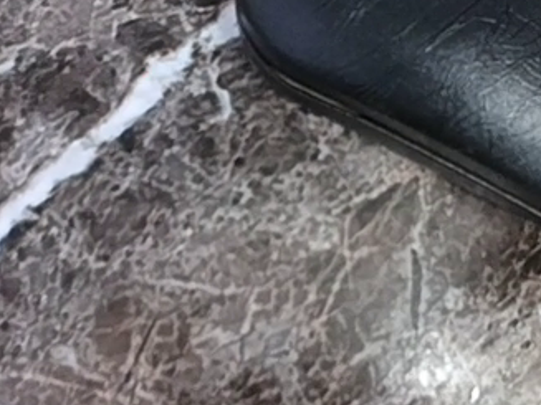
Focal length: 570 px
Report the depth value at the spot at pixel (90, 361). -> About 10.8 centimeters.
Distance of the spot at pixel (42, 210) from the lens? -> About 10.9 centimeters.
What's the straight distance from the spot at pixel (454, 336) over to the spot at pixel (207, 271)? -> About 5.4 centimeters.
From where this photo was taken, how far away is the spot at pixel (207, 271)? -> About 11.2 centimeters.
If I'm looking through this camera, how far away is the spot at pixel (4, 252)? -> About 10.7 centimeters.
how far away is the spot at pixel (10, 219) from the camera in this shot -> About 10.8 centimeters.
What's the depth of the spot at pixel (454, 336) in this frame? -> About 11.6 centimeters.
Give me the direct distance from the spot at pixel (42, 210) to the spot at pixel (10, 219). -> About 0.7 centimeters.
